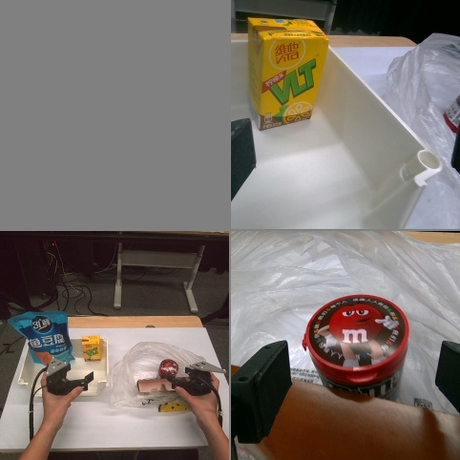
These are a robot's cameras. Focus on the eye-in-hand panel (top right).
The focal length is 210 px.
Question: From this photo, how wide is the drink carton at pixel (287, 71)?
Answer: 7.1 cm

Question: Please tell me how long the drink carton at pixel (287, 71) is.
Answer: 10.9 cm

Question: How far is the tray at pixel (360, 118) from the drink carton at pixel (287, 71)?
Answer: 8.5 cm

